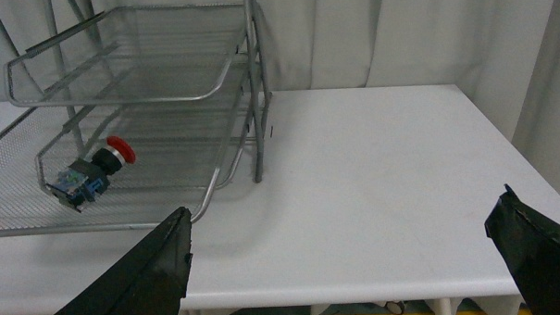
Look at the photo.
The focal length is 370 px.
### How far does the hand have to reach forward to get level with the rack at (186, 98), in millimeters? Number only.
279

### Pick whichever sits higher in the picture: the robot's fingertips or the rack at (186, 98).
the rack at (186, 98)

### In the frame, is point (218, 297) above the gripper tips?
no

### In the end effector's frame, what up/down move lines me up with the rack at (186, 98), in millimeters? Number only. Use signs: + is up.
-102

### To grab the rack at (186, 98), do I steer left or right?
left

